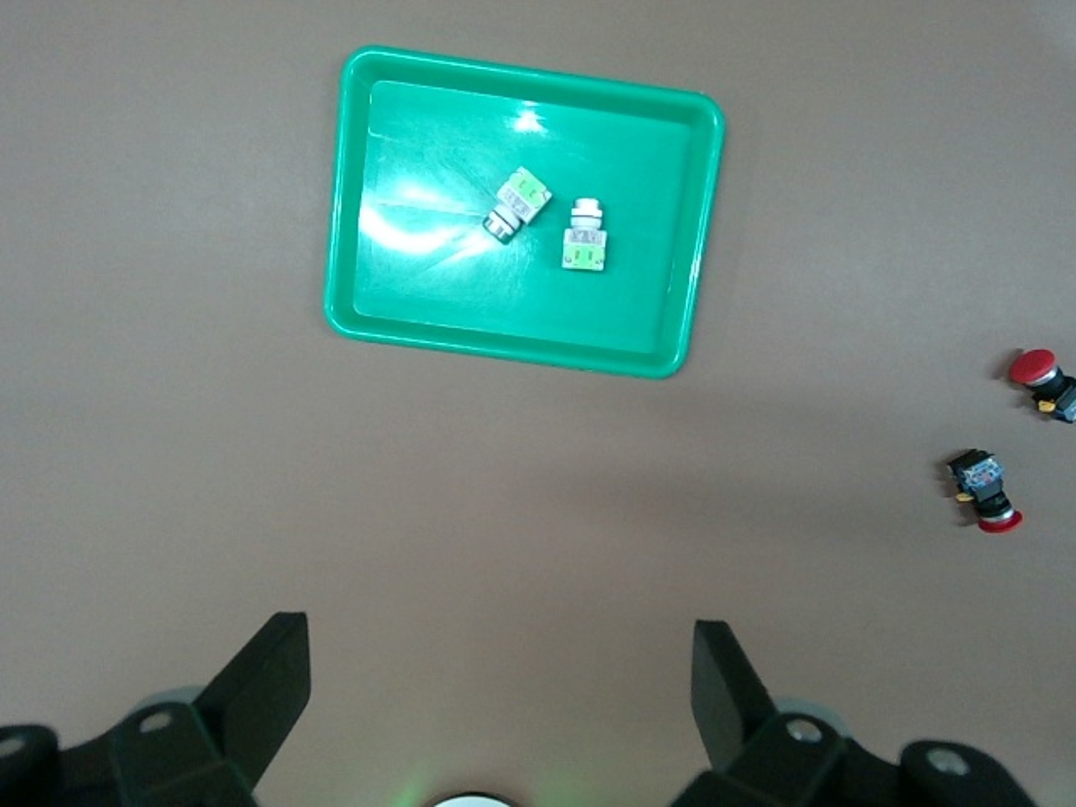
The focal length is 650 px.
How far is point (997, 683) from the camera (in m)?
0.703
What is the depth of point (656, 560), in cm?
67.0
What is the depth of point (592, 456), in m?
0.649
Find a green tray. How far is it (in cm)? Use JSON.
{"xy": [421, 286], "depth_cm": 61.7}
